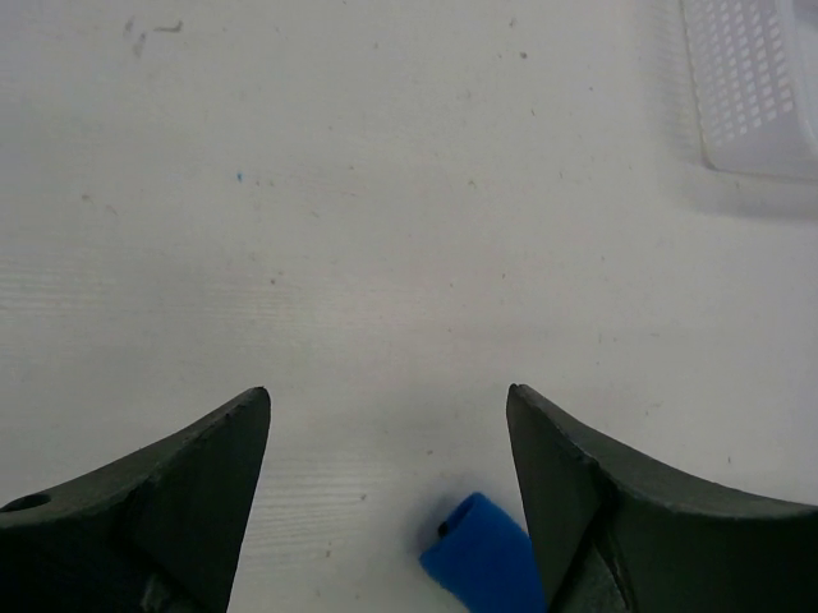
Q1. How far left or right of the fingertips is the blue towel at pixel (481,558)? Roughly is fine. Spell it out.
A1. four centimetres to the right

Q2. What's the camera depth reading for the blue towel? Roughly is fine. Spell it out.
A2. twenty-eight centimetres

